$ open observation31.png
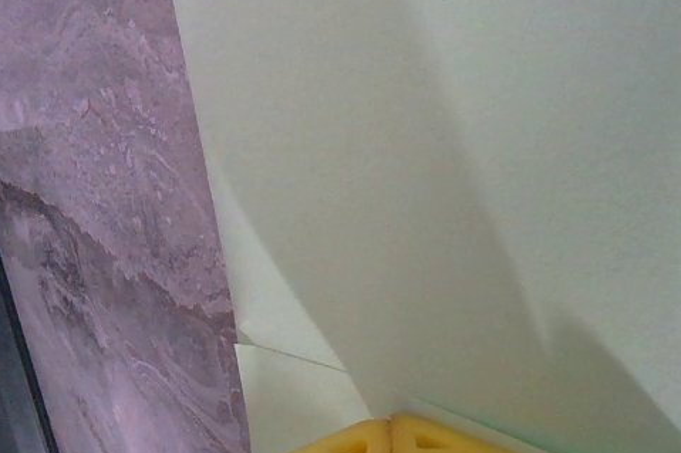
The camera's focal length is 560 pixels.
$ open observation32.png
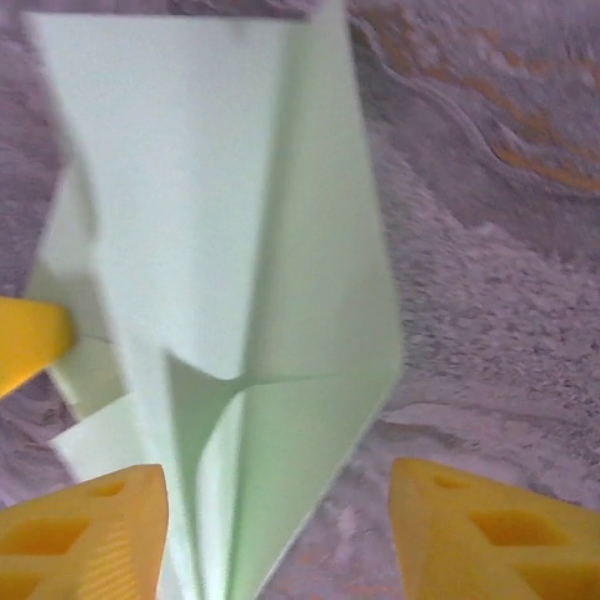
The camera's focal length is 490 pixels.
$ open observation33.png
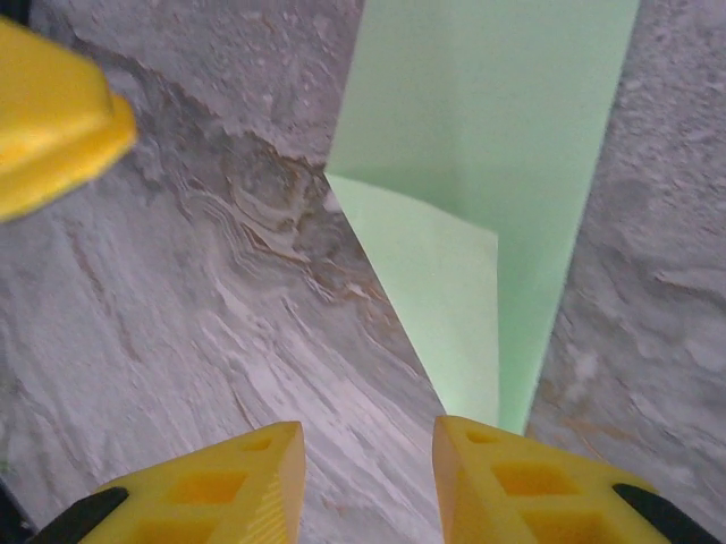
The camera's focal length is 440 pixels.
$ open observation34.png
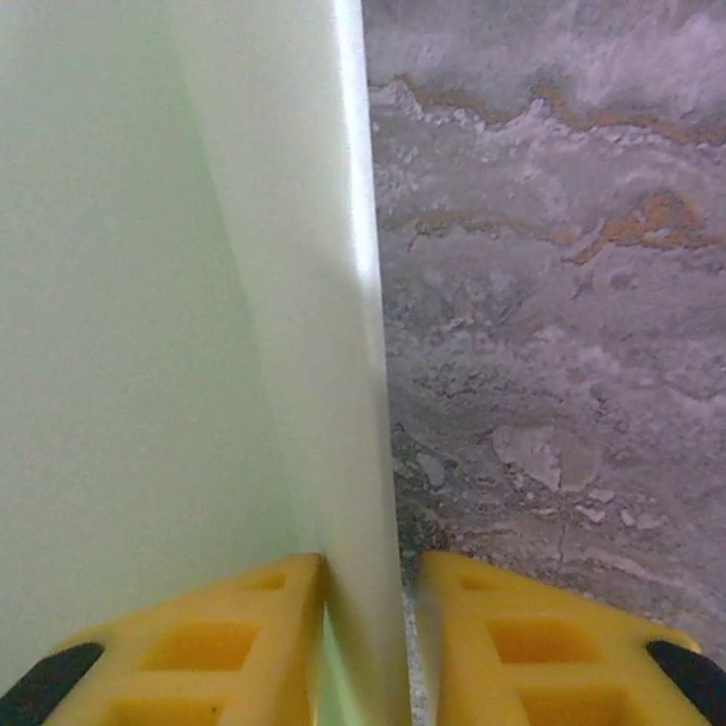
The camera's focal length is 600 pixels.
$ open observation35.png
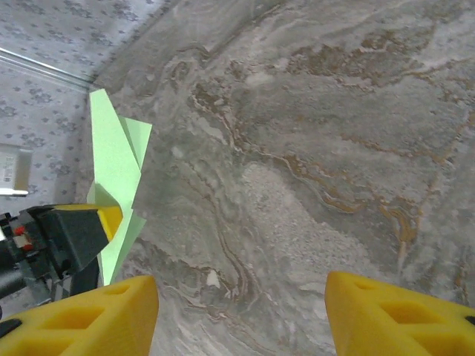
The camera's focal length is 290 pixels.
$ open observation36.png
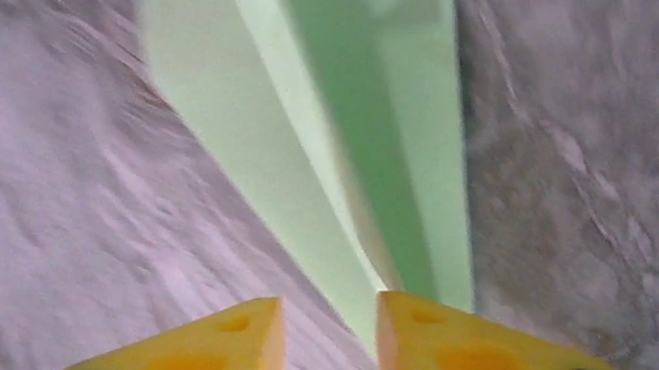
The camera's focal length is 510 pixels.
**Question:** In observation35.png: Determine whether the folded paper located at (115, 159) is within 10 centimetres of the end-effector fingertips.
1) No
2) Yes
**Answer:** 1

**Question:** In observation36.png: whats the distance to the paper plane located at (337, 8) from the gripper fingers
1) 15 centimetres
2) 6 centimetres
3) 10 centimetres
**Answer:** 2

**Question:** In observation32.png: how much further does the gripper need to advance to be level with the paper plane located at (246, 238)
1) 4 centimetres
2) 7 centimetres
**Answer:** 2

